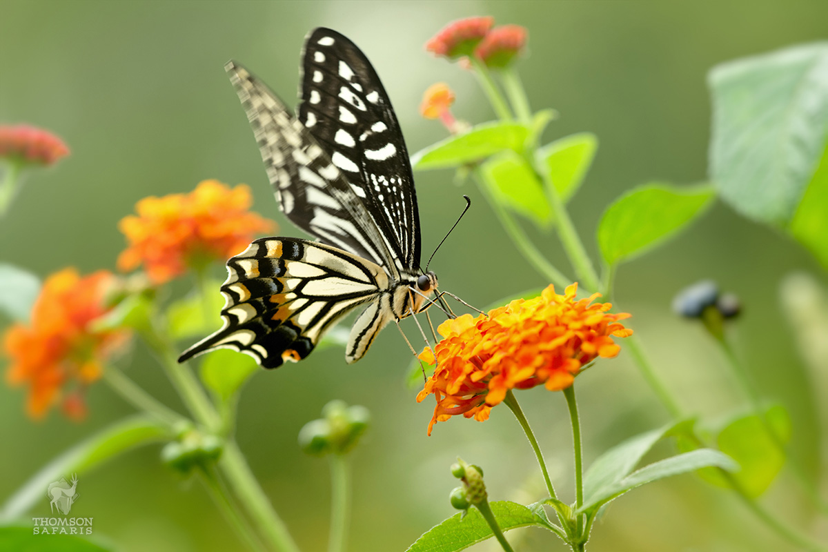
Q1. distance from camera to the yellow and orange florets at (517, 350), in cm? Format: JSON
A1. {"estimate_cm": 18.4}

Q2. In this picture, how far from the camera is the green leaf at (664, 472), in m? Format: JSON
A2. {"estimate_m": 0.179}

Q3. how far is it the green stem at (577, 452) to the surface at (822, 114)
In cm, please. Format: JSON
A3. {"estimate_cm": 12.6}

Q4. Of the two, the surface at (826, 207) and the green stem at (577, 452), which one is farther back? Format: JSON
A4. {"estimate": "surface at (826, 207)"}

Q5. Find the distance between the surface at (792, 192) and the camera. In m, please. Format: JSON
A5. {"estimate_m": 0.246}

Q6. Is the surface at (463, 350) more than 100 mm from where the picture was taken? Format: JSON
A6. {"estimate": true}

